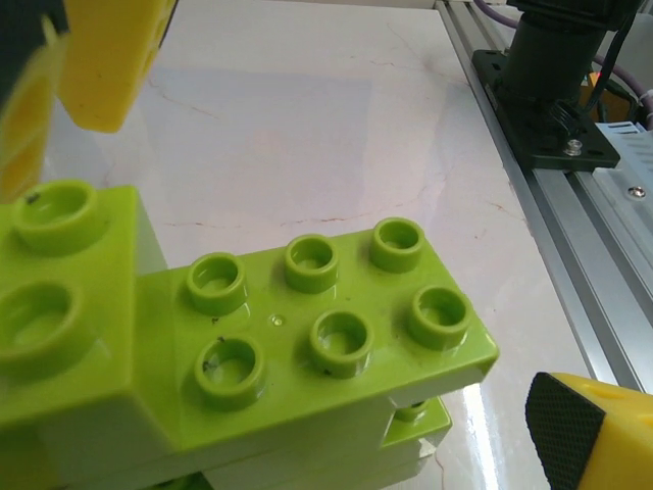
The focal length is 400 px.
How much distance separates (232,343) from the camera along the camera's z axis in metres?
0.073

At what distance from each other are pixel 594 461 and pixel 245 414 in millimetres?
63

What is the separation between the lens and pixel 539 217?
0.249m

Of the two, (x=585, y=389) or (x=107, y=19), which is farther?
(x=107, y=19)

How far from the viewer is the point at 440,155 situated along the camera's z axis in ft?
0.954

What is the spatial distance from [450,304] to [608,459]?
37mm

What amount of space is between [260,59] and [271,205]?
0.225 meters

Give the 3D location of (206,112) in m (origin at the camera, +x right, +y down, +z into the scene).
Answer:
(-0.097, -0.106, 0.322)

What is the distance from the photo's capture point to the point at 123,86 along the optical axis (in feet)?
0.432

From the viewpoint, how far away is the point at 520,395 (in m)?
0.167

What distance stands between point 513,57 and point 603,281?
0.203 m

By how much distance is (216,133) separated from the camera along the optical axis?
0.300m

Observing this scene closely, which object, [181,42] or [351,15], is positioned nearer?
[181,42]

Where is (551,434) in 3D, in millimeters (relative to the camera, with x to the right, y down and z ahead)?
(48, 41, 85)

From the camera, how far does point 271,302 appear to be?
0.281 feet

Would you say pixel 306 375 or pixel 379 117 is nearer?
pixel 306 375

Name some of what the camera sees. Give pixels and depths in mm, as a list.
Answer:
- aluminium rail [592, 265]: 223 mm

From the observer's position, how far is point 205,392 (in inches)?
2.67
